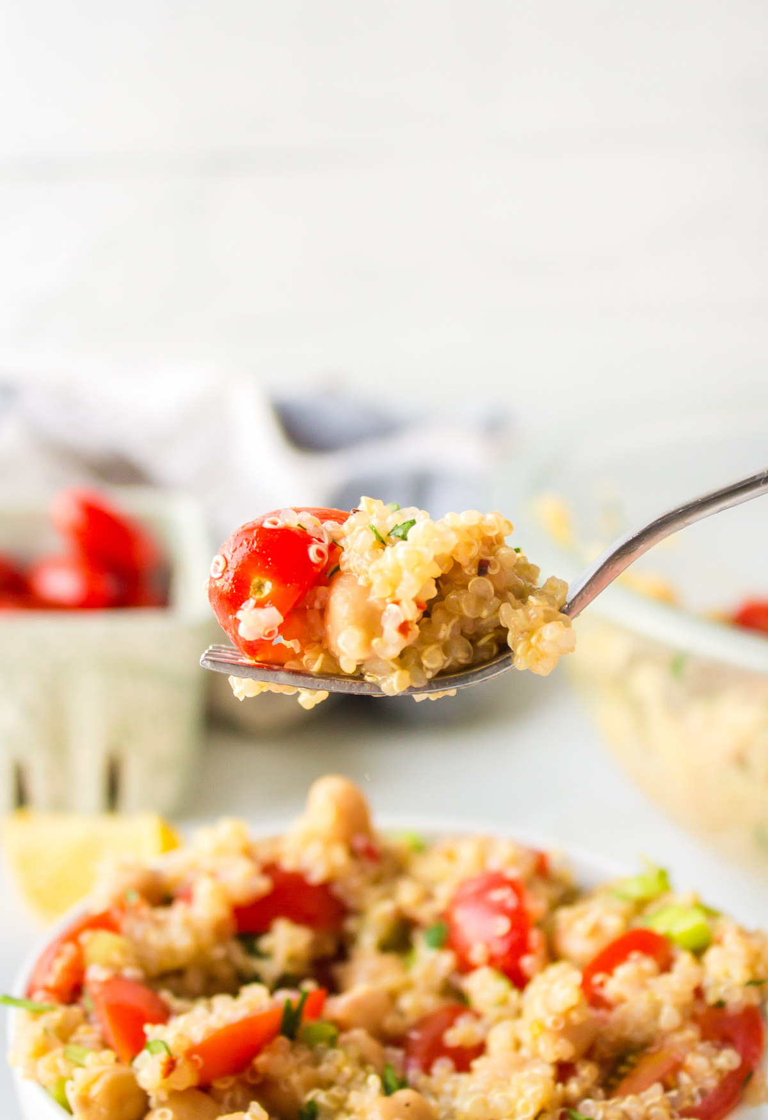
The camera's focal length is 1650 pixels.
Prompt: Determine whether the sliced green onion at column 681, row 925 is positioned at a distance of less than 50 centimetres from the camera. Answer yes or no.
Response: Yes

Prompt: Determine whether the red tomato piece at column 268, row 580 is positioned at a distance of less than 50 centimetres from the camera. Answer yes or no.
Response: Yes

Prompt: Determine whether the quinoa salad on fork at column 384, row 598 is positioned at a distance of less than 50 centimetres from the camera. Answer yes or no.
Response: Yes

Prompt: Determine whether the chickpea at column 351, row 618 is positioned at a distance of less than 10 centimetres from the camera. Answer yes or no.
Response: No

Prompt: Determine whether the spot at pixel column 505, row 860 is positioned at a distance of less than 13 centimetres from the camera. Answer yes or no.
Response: No

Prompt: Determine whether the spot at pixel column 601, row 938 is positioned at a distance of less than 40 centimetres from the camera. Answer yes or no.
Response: Yes

